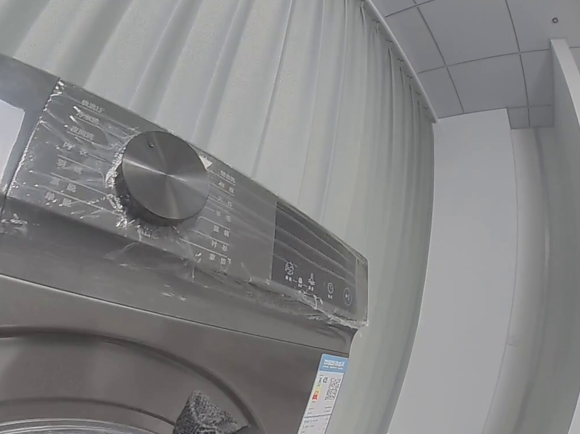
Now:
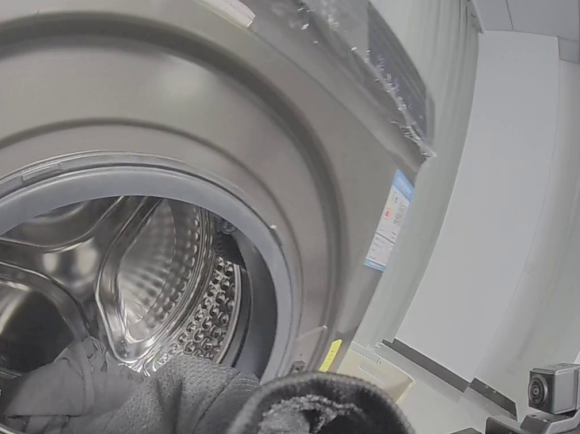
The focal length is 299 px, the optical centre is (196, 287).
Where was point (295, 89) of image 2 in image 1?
[185, 341]
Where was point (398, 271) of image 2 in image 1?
[381, 369]
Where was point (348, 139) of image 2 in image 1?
[254, 358]
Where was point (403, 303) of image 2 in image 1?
[390, 400]
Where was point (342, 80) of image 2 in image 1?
[241, 310]
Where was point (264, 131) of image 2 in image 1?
[159, 380]
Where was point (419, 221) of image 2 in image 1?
[395, 319]
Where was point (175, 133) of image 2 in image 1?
[71, 402]
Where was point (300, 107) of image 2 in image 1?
[194, 353]
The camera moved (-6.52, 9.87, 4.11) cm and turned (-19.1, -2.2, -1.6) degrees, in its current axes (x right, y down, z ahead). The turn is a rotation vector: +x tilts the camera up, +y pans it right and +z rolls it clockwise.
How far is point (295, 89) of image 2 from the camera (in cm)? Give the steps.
In image 1: (185, 341)
Lens distortion: too large to triangulate
Depth by eye ≈ 17.1 cm
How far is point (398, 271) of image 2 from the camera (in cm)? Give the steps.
In image 1: (381, 369)
Lens distortion: too large to triangulate
Depth by eye ≈ 164.3 cm
